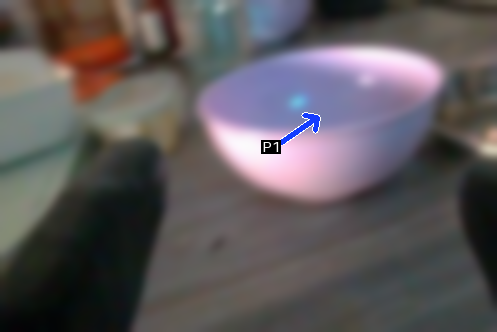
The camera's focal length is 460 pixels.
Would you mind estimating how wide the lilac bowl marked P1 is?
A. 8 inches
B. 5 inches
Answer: B.
